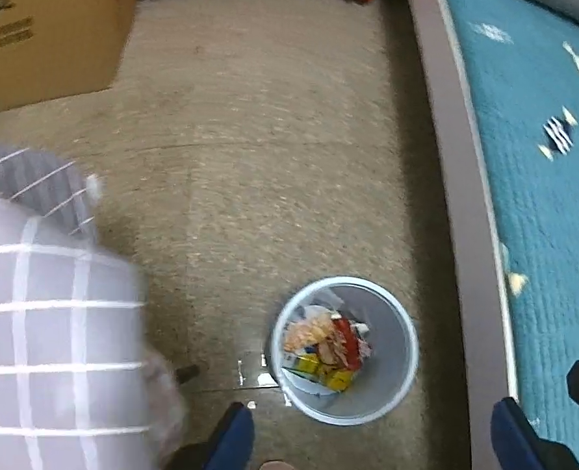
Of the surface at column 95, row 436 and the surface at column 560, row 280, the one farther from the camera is the surface at column 560, row 280.
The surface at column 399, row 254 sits 96.0 centimeters from the camera.
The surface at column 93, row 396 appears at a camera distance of 17.5 centimeters.
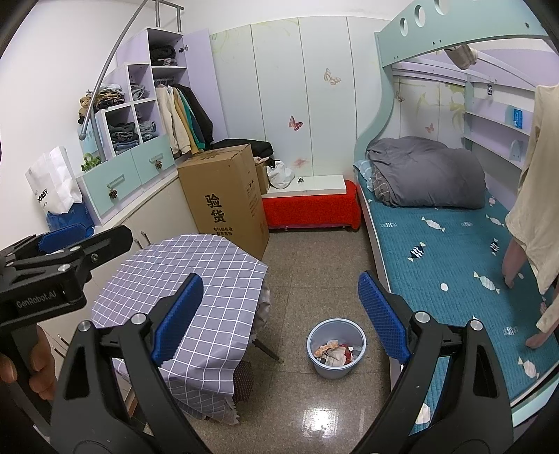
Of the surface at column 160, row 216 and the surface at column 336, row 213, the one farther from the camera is the surface at column 336, row 213.
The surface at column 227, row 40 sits 137.2 centimeters from the camera.
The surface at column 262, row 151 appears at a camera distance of 169.3 centimeters.
